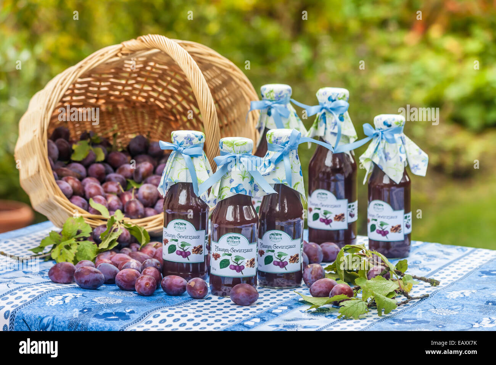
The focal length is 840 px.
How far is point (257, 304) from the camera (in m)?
0.923
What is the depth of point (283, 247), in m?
0.954
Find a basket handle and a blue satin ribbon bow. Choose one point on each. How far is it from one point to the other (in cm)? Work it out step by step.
Basket handle: at (193, 81), depth ≈ 101.7 cm
Blue satin ribbon bow: at (233, 159), depth ≈ 93.4 cm
Gap across the image ≈ 10.9 cm
Depth gap = 101.7 − 93.4 = 8.3 cm
Total distance = √(gap across the image² + depth gap²) = √(10.9² + 8.3²) = 13.7 cm
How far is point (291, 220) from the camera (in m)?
0.957
